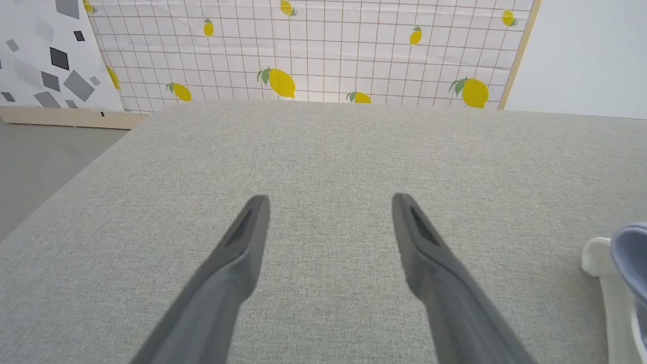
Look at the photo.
Operator: Is the spot at pixel (552, 77) more distant from the camera than 200 cm? Write 1 for yes and 0 for no.
Robot: 0
Operator: Is the spot at pixel (100, 110) more distant from the camera than 60 cm? Write 1 for yes and 0 for no.
Robot: 1
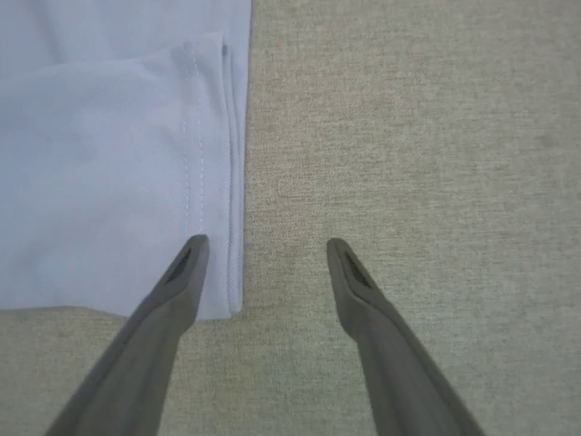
Operator: Is the spot at pixel (399, 354) more distant from the camera than 3 cm? Write 1 for yes and 0 for no.
Robot: 1
Operator: Is the spot at pixel (157, 308) more distant from the camera than 10 cm? Write 1 for yes and 0 for no.
Robot: 0
